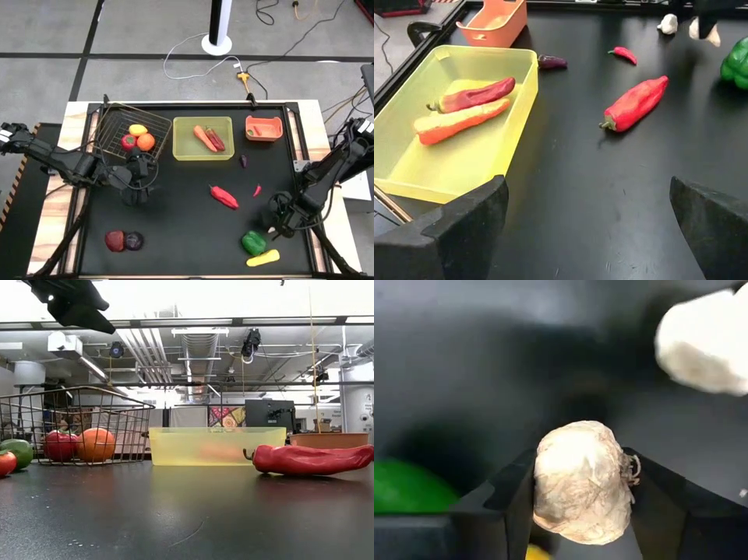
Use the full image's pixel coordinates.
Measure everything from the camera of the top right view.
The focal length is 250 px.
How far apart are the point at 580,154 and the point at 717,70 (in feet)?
0.96

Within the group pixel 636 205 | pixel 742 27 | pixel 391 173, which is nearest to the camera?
pixel 636 205

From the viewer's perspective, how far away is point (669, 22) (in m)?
0.49

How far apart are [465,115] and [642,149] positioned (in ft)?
0.87

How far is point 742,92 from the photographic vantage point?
39.6cm

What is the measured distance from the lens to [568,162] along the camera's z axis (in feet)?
1.16

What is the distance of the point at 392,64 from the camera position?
2.08 metres

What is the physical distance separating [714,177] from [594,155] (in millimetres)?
157

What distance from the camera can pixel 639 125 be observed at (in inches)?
14.87

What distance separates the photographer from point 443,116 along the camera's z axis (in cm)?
38.2

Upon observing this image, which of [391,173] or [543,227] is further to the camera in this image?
[391,173]

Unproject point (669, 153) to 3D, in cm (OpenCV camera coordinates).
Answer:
(15.0, 1.9, 34.5)

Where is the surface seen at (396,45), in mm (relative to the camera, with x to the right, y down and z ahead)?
(-1445, -835, 2252)

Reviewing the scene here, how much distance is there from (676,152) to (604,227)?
14.6 centimetres

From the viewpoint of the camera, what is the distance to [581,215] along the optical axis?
0.31 meters

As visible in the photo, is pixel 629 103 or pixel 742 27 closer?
pixel 629 103

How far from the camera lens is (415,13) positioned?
2.55 meters
